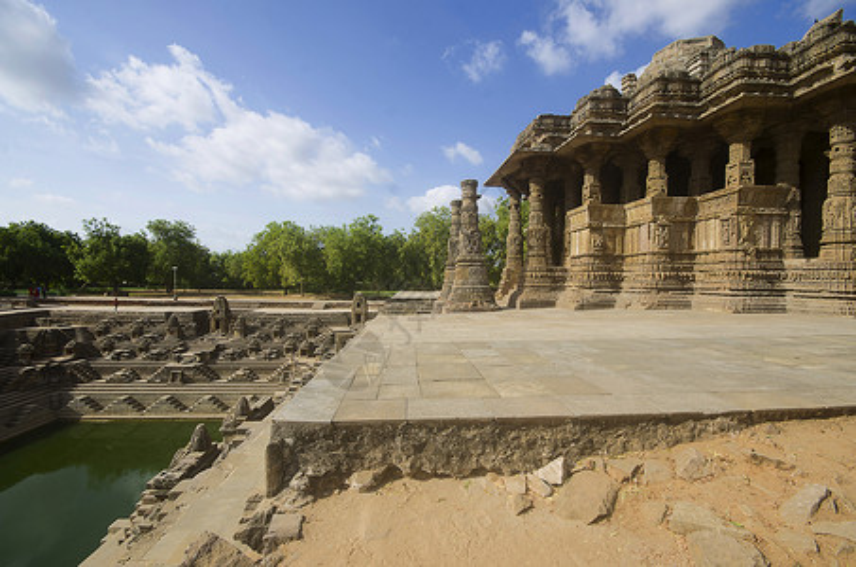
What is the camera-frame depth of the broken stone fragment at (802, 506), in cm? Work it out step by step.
Opposite edges: (823, 485), (787, 521)
True size parallel to the image plane ≈ 26.1 cm
Size in the image = sqrt((823 - 787)^2 + (521 - 485)^2) = 51 px
Focal length ≈ 360 px
Depth = focal length * true size / size in the image = 360 * 26.1 / 51 = 184.2 cm
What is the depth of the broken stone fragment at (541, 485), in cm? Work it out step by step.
Opposite edges: (525, 477), (553, 493)
True size parallel to the image plane ≈ 19.4 cm
Size in the image = sqrt((553 - 525)^2 + (493 - 477)^2) = 32 px
Depth = focal length * true size / size in the image = 360 * 19.4 / 32 = 218.2 cm
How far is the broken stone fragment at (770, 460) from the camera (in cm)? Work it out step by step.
Opposite edges: (746, 452), (792, 468)
True size parallel to the image plane ≈ 29.1 cm
Size in the image = sqrt((792 - 746)^2 + (468 - 452)^2) = 49 px
Depth = focal length * true size / size in the image = 360 * 29.1 / 49 = 213.8 cm
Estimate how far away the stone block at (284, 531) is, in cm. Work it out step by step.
Opposite edges: (264, 534), (302, 534)
True size parallel to the image plane ≈ 20.3 cm
Size in the image = 302 - 264 = 38 px
Depth = focal length * true size / size in the image = 360 * 20.3 / 38 = 192.3 cm
